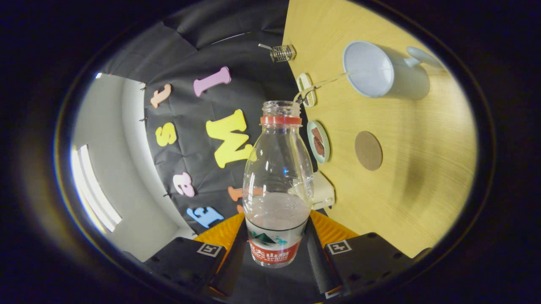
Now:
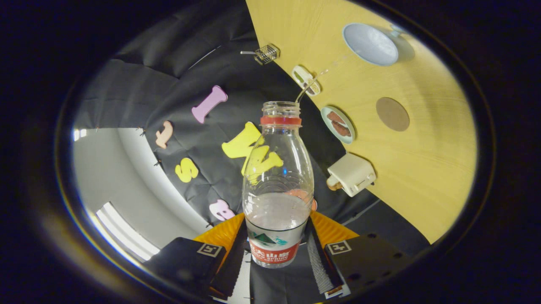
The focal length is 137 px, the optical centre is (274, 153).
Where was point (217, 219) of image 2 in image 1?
[176, 191]
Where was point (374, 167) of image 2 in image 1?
[335, 193]
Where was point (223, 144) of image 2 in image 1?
[208, 122]
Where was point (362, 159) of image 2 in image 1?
[328, 182]
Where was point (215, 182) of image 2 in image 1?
[187, 155]
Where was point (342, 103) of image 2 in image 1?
[328, 123]
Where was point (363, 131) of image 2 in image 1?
[337, 156]
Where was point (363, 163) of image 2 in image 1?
[327, 186]
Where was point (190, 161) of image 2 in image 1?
[172, 127]
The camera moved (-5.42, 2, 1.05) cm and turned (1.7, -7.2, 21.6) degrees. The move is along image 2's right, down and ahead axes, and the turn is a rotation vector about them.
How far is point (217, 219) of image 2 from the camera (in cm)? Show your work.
Match in image 1: (176, 191)
Lens distortion: too large to triangulate
Estimated depth ≈ 92.3 cm
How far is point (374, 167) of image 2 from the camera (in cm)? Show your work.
Match in image 1: (335, 193)
Lens distortion: too large to triangulate
Estimated depth ≈ 46.5 cm
